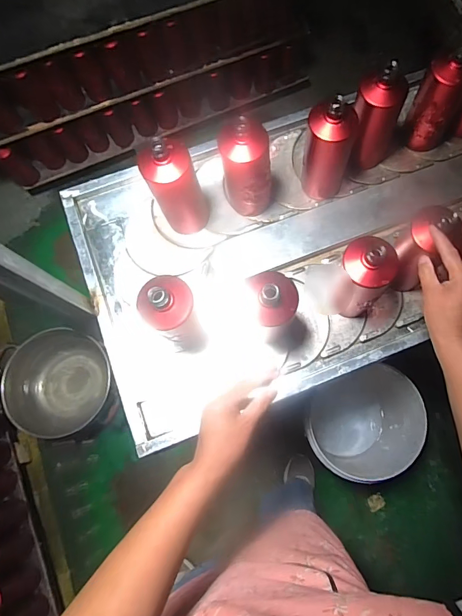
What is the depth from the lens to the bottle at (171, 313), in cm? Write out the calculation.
Edge pixels: (176, 276), (177, 350)
Actual span across the view: about 12.2 cm
Span in pixels = sqrt((177 - 176)^2 + (350 - 276)^2) = 74 px
Focal length: about 390 px
Distance = focal length * actual span / span in pixels = 390 * 12.2 / 74 = 64.3 cm
